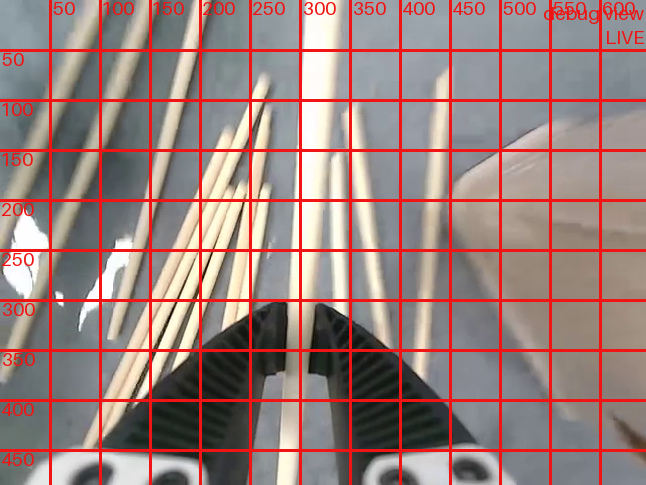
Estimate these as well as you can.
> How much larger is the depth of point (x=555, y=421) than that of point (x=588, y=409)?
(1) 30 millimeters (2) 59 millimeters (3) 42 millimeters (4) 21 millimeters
(3)
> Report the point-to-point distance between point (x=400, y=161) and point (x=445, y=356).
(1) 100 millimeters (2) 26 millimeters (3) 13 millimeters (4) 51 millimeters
(1)
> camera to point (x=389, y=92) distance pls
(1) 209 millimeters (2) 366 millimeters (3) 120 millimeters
(1)
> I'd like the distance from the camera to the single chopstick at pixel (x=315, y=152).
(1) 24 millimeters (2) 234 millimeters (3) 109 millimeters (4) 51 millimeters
(3)
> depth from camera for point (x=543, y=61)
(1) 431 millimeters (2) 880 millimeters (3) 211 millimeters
(3)
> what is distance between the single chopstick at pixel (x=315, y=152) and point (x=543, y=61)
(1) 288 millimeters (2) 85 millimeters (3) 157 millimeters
(3)
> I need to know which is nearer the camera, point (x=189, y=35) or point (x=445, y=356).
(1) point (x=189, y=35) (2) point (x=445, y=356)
(1)
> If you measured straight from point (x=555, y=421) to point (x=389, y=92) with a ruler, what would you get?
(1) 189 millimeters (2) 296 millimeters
(1)
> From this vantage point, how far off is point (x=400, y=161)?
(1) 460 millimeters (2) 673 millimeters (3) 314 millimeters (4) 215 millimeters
(4)
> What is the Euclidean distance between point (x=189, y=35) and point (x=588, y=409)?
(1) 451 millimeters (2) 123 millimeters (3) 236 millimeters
(3)
